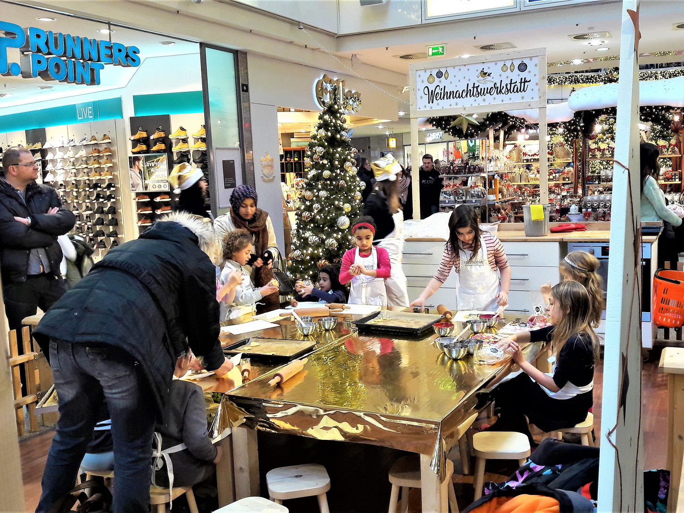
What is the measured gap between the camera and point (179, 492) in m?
2.46

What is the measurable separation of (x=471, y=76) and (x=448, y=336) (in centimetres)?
439

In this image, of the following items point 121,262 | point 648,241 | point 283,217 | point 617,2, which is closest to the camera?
point 121,262

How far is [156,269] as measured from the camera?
230cm

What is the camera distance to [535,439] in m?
3.53

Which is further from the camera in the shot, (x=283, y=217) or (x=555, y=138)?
(x=555, y=138)

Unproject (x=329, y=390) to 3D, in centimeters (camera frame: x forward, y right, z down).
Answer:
(248, -5, 53)

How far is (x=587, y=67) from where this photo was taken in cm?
1176

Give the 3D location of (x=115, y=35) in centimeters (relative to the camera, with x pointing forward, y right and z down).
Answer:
(714, -258, -252)

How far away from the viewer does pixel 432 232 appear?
6.51 metres

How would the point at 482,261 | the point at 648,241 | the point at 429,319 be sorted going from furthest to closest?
the point at 648,241 > the point at 482,261 > the point at 429,319

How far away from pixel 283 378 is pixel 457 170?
21.9 ft

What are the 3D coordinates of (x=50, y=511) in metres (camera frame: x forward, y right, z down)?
(2.25, -1.04, 0.91)

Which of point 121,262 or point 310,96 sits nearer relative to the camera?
point 121,262

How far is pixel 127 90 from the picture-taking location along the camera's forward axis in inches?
359

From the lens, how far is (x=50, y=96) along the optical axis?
1028 cm

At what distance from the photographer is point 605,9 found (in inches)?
297

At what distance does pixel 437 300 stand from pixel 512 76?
253 cm

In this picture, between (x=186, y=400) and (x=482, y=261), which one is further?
(x=482, y=261)

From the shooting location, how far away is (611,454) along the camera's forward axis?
0.71 m

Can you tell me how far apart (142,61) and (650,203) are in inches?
268

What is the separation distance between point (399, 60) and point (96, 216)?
18.2 ft

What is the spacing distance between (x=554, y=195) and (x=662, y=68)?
5774 millimetres
